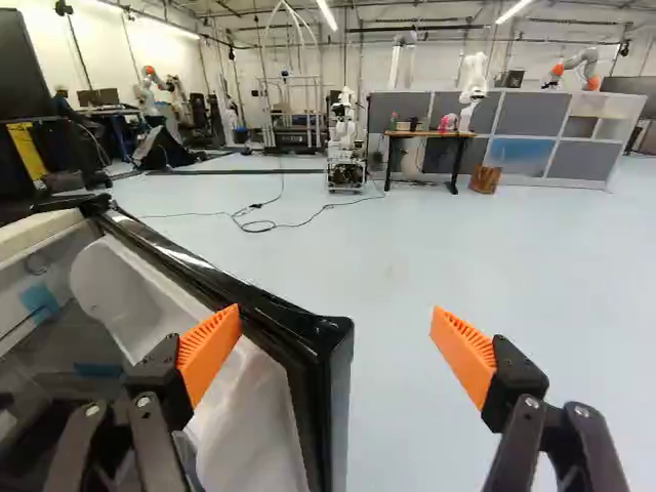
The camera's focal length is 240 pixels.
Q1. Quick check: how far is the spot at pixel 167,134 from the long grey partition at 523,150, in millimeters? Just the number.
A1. 5896

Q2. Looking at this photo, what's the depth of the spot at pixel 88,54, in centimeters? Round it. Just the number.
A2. 469

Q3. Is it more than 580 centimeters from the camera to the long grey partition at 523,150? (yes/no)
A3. no

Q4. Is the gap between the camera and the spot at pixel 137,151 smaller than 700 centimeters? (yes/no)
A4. yes

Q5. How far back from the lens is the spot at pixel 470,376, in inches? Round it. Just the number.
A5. 5

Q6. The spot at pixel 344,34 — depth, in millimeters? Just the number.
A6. 6743

